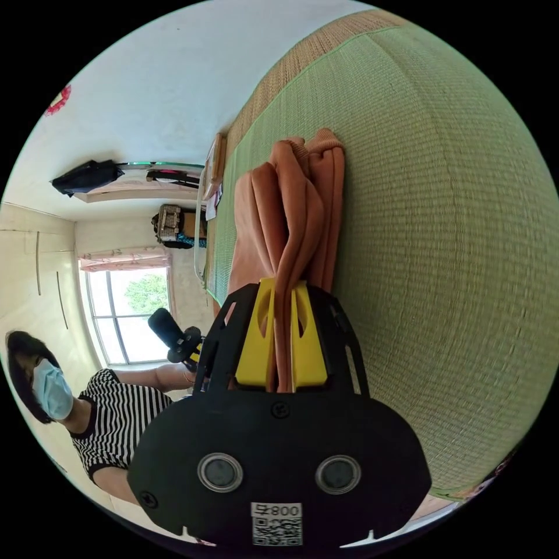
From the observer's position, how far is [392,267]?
13.2 cm

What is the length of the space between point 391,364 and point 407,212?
0.146 metres

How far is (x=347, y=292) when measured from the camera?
0.577ft

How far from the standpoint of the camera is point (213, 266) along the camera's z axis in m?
0.889

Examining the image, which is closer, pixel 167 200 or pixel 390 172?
pixel 390 172

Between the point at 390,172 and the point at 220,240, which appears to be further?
the point at 220,240

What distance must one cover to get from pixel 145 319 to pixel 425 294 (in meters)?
3.983

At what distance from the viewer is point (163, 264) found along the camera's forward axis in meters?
2.517

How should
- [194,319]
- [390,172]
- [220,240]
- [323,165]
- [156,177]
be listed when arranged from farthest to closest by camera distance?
[194,319] > [156,177] > [220,240] > [323,165] > [390,172]

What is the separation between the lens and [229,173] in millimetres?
607

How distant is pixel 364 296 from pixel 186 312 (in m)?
3.631

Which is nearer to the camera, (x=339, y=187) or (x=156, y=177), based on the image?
(x=339, y=187)

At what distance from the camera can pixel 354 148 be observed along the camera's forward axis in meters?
0.146

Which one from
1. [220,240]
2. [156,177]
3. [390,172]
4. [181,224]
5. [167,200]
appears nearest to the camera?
[390,172]

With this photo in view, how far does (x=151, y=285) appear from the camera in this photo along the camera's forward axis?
2.610 metres

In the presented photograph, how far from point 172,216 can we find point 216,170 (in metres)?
1.756

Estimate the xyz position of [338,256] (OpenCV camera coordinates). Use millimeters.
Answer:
(68, -32, 186)

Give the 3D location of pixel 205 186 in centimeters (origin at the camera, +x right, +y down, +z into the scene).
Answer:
(-51.0, -64.9, 91.5)

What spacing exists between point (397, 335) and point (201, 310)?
3.648m

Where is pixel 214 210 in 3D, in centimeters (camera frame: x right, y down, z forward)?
(-38.2, -41.4, 83.0)

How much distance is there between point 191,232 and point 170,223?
364 millimetres

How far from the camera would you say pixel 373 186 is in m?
0.138

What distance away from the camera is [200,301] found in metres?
3.182
